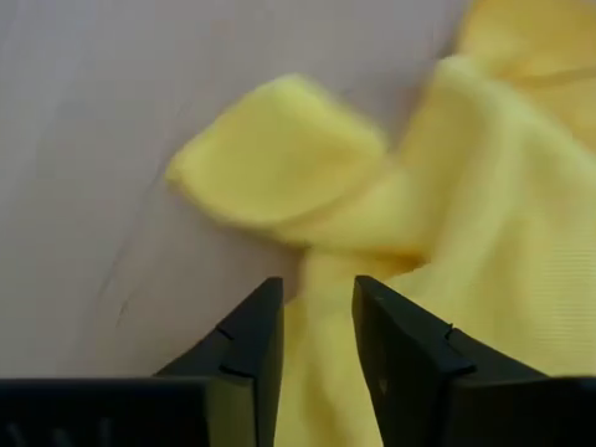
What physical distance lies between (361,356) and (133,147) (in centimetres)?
12.5

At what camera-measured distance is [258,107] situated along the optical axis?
16.2cm

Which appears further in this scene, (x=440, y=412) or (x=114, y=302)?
(x=114, y=302)

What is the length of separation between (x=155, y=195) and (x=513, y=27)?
0.183 metres

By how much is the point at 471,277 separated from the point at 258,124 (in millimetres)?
100

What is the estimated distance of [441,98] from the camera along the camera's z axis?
173 millimetres

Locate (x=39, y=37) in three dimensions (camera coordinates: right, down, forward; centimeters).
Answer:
(-10.6, -7.6, 15.9)

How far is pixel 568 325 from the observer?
0.512 feet

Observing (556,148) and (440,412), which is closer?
(440,412)

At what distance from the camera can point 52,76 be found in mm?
159

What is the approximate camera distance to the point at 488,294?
154mm

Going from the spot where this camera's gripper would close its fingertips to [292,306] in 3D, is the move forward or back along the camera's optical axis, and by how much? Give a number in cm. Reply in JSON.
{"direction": "forward", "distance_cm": 4.3}

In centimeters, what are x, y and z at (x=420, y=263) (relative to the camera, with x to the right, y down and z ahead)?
(4.7, 1.6, 15.8)

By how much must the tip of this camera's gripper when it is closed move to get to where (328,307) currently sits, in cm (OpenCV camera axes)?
(0.7, 1.1, 4.1)

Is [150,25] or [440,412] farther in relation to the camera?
[150,25]

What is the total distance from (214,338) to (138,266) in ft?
0.347

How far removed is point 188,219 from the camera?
0.167 meters

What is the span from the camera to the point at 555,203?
0.162 metres

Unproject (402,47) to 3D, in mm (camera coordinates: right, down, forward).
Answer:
(50, -84, 195)

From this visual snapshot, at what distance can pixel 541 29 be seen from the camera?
19.4cm

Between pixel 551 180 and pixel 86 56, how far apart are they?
0.195 m

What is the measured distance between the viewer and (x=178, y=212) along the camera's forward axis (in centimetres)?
16.6

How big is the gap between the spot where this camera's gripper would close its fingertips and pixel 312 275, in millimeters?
48

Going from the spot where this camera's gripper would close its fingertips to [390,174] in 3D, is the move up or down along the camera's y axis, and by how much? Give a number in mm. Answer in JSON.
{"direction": "up", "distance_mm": 40}

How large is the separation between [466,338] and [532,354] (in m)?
0.104
